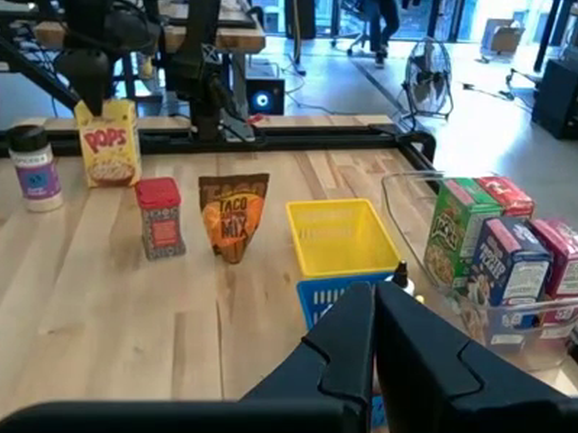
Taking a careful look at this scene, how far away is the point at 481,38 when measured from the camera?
488.5 cm

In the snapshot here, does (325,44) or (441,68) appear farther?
(325,44)

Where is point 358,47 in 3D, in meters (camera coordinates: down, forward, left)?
(-1.644, 4.587, -0.680)

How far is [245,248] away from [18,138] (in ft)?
1.06

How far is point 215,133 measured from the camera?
862mm

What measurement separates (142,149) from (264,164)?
21.0 centimetres

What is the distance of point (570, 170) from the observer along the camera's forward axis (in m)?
2.77

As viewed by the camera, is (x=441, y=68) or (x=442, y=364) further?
(x=441, y=68)

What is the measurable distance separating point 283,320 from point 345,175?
364 millimetres

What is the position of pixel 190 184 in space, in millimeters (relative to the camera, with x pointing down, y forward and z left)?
(-49, 762, 152)

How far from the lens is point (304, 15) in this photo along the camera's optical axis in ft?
13.05

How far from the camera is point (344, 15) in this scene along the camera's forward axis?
4314 millimetres

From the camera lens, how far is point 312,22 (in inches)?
158.09

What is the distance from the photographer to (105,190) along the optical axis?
0.74m

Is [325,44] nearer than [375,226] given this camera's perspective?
No

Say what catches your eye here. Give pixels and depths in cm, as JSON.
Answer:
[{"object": "taco mix packet", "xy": [232, 216], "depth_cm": 57.0}, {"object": "yellow basket", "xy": [338, 239], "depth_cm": 62.7}, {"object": "table", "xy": [51, 329], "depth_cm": 49.5}, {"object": "purple-labelled jar", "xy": [34, 167], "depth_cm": 64.9}, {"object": "red tin", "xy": [160, 217], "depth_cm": 56.7}]

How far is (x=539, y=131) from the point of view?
3.31 meters

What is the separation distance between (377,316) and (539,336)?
42.1cm
